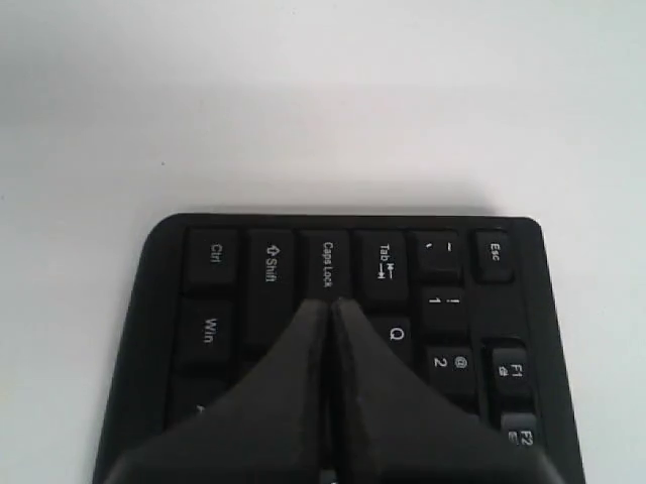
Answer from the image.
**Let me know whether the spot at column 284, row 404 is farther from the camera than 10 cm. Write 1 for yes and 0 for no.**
0

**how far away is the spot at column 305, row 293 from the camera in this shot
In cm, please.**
16.3 cm

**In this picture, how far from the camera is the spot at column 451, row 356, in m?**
0.158 m

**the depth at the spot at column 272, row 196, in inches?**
7.7 in

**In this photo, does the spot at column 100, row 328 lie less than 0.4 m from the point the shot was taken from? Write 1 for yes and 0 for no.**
1

